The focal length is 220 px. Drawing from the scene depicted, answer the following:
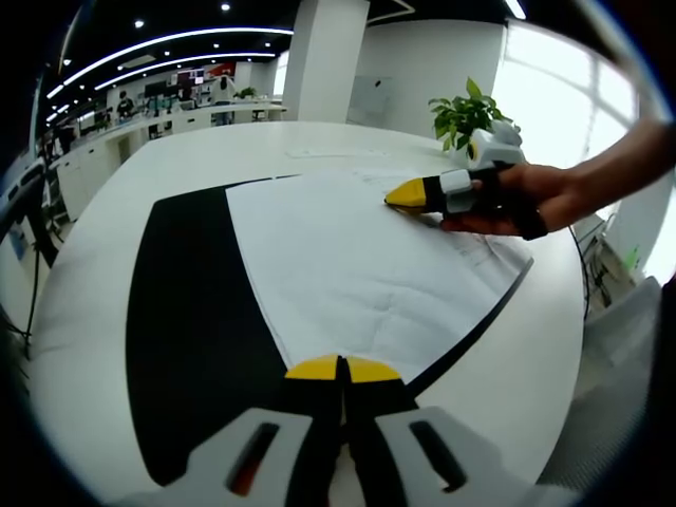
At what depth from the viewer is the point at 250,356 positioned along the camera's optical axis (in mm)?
114

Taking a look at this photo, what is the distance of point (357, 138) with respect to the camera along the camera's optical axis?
69.1 cm

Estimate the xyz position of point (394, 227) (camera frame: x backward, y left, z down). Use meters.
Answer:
(-0.239, -0.059, -0.029)

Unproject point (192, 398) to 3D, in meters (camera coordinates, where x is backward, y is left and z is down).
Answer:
(-0.084, 0.083, 0.081)

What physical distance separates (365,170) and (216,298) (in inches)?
12.52

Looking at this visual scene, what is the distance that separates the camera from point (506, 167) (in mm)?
178

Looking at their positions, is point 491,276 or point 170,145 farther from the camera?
point 170,145

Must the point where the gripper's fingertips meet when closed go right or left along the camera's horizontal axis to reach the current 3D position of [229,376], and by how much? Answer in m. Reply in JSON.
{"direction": "left", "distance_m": 0.067}

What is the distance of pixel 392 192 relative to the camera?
24.2cm

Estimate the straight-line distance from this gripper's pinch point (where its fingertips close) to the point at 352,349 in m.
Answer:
0.013

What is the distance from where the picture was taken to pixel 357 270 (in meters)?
0.180

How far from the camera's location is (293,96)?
225.8 centimetres

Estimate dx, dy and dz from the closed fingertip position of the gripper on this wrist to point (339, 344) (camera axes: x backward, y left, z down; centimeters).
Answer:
(-1.4, 0.4, -0.2)

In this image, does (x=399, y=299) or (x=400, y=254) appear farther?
(x=400, y=254)

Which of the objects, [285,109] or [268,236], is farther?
[285,109]

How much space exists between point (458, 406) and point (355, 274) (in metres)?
0.128

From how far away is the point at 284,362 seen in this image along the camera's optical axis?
116mm

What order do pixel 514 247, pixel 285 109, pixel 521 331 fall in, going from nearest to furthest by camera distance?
pixel 521 331
pixel 514 247
pixel 285 109

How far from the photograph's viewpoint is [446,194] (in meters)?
0.206

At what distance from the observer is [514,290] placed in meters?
0.201

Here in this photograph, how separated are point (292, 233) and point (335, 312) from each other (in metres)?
0.095

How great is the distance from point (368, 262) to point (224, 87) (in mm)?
4599

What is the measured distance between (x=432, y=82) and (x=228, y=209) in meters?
3.009

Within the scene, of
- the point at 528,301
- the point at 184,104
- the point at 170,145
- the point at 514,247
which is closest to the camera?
the point at 528,301

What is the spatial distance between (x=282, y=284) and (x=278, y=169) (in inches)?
10.20

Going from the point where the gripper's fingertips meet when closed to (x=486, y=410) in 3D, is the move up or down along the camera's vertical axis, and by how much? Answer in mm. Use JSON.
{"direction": "down", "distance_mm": 49}

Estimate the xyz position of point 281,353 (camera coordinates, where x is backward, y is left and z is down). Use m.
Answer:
(-0.119, 0.035, 0.059)
